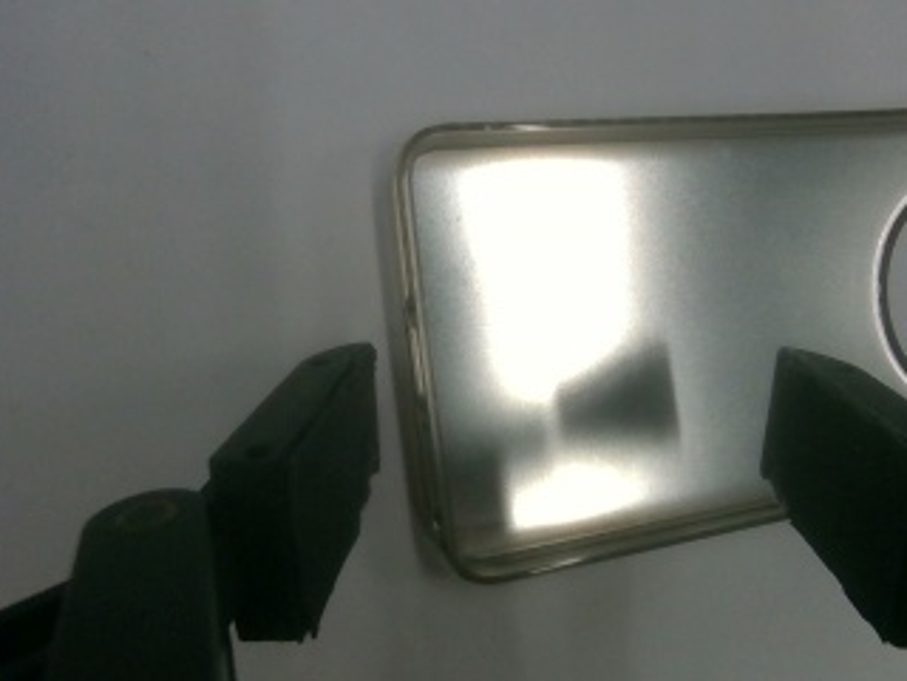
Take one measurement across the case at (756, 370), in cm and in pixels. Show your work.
Real size ≈ 8.7 cm
Endpoints: (747, 116), (762, 522)
Apparent size = √((762 − 747)² + (522 − 116)²) = 406 px
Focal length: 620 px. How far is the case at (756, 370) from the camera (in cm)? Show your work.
Distance = focal length × real size ÷ apparent size = 620 × 8.7 ÷ 406 = 13.3 cm
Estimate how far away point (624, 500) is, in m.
0.126
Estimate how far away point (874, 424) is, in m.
0.073
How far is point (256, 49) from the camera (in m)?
0.106
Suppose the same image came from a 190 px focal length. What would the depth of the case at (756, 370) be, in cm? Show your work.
Distance = focal length × real size ÷ apparent size = 190 × 8.7 ÷ 406 = 4.1 cm
